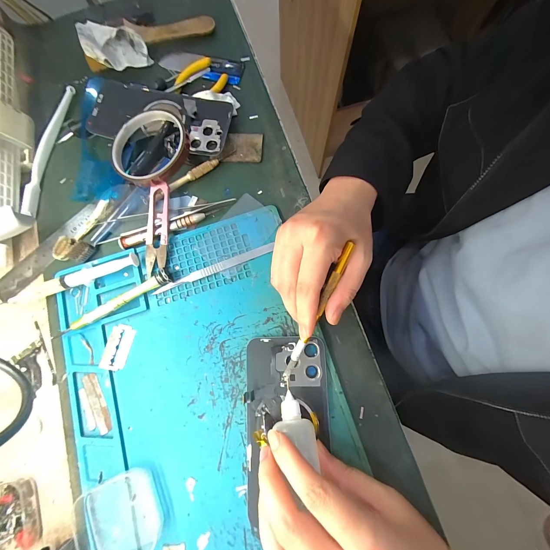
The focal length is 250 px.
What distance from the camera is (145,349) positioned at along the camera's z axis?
252 millimetres

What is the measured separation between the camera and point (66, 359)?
0.818 feet

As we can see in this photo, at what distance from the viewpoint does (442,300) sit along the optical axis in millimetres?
299

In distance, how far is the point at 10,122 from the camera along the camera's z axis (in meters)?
0.27

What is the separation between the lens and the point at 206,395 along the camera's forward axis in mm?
241

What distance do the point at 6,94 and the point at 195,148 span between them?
0.22 meters

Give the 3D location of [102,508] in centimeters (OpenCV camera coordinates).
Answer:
(-15.0, 20.3, 21.9)

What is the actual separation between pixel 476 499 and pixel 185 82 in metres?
0.88

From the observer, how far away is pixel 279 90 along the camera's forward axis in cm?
119.0

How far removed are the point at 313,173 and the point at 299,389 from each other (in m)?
1.07

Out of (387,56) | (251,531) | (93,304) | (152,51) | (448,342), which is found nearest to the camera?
(251,531)

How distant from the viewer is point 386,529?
0.15 meters

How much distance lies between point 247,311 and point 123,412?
15.0 cm

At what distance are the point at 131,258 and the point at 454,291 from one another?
34.7 centimetres

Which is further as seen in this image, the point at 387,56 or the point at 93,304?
the point at 387,56

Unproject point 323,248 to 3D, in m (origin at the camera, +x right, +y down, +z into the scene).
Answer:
(0.037, -0.020, 0.193)

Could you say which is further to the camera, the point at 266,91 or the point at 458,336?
the point at 266,91

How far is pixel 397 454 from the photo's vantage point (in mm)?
223

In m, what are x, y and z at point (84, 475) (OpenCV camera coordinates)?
(-0.171, 0.180, 0.226)

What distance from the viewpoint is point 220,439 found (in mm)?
233

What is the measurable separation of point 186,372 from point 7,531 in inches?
7.44

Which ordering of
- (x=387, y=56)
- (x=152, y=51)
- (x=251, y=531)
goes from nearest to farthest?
(x=251, y=531) < (x=152, y=51) < (x=387, y=56)

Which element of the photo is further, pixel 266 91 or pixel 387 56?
pixel 387 56
